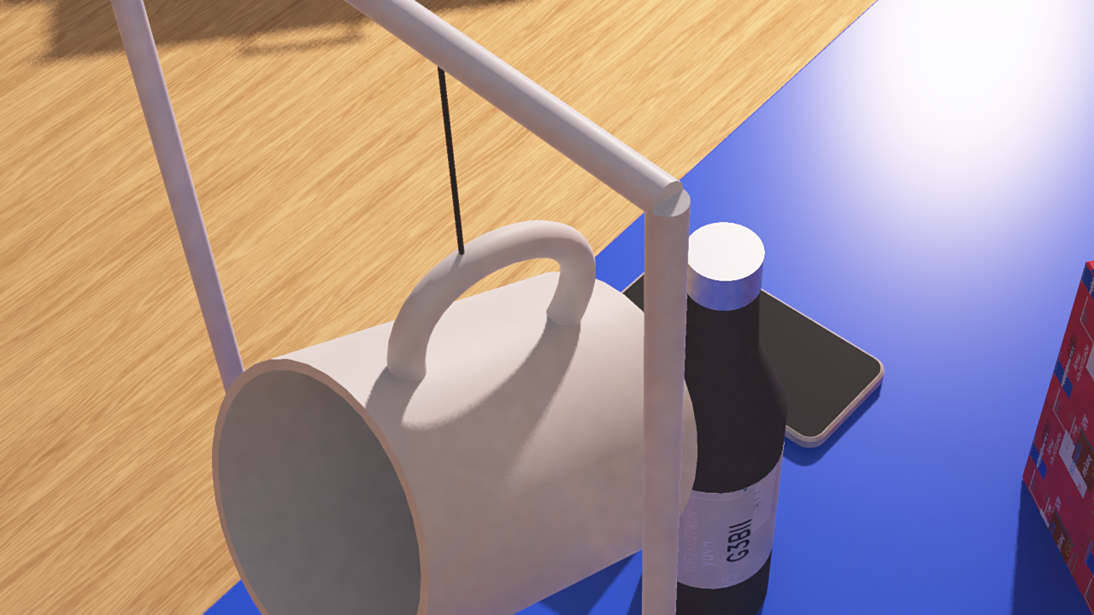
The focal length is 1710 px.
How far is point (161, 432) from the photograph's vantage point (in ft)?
6.518

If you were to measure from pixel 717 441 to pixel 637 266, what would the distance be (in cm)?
27.4

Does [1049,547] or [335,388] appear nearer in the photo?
[335,388]

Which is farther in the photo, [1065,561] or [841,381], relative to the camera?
[841,381]

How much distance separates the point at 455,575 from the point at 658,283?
11.2cm

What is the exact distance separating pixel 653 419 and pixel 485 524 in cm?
6.4

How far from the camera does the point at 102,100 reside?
7.783ft

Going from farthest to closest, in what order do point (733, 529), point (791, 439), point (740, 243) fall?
point (791, 439), point (733, 529), point (740, 243)

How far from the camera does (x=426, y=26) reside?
37.2 centimetres

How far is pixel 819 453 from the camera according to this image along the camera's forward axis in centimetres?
86.3

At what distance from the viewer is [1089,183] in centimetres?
98.0

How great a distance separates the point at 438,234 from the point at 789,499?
1.371 meters

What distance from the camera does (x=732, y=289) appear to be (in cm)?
63.7

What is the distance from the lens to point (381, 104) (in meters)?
2.344

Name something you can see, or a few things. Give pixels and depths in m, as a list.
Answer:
- bottle (729, 429): 0.686 m

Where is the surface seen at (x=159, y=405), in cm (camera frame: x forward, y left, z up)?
(201.3, 45.8, -11.6)

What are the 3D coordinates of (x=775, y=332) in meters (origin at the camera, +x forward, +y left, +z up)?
(0.905, -0.121, -0.013)

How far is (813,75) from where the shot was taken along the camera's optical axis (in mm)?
1050
